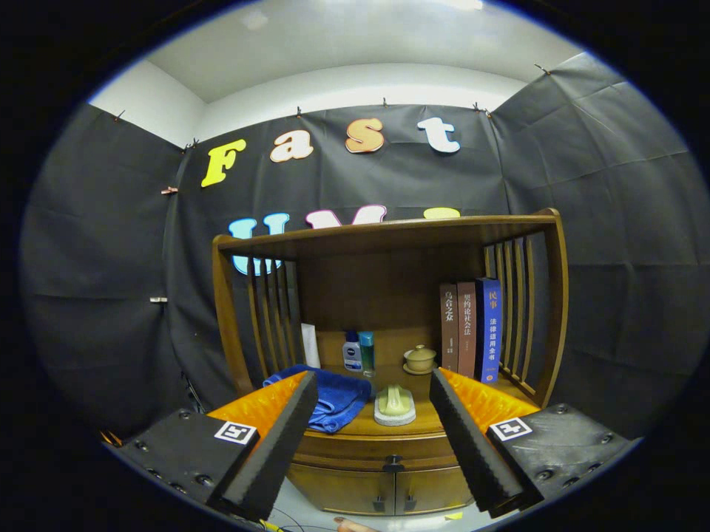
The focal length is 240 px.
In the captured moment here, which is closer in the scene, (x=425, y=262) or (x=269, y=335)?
(x=269, y=335)

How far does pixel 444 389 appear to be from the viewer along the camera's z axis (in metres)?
0.103

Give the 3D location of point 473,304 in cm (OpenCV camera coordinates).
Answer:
(24.3, 8.9, 45.0)

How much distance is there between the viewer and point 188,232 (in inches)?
42.11

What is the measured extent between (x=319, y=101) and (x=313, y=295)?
4.724ft

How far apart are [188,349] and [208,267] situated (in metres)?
0.545

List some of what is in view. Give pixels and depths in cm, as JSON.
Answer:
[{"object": "pale scrubbing brush", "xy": [395, 406], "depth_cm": 34.4}, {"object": "small lidded pot", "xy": [420, 359], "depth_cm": 51.9}, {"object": "blue towel", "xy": [336, 399], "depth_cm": 37.2}, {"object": "countertop", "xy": [356, 427], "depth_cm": 33.4}, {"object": "wooden cabinet", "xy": [390, 443], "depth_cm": 27.8}, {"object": "top shelf", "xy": [382, 228], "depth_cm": 31.5}]

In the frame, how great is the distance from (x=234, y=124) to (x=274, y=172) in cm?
76.5

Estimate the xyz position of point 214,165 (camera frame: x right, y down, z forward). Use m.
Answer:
(-0.844, -0.689, 1.137)

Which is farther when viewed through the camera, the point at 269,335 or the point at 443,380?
the point at 269,335

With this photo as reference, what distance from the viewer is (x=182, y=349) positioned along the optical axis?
988 mm

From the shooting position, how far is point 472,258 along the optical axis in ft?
1.997

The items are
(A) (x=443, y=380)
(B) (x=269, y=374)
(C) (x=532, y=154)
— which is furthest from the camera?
(C) (x=532, y=154)

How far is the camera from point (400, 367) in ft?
1.948

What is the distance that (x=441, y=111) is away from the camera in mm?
1086

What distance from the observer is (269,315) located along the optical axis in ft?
1.602

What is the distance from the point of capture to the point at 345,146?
1083 millimetres

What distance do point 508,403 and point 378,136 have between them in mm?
1310
